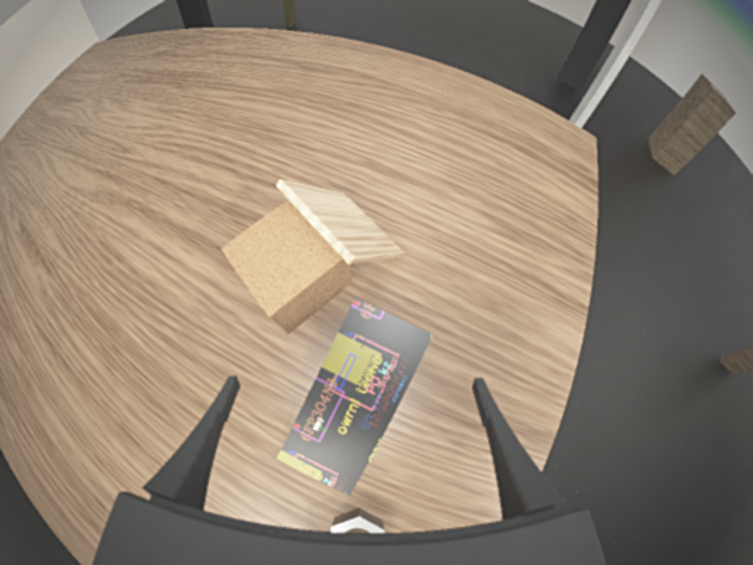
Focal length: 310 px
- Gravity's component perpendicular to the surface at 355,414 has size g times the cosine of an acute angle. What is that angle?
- 10 deg
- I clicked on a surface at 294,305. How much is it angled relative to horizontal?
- 89 deg
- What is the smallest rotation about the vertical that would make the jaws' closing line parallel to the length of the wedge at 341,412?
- 64 deg
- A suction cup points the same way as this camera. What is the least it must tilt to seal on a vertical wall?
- 69 deg
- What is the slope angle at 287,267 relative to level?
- 0 deg
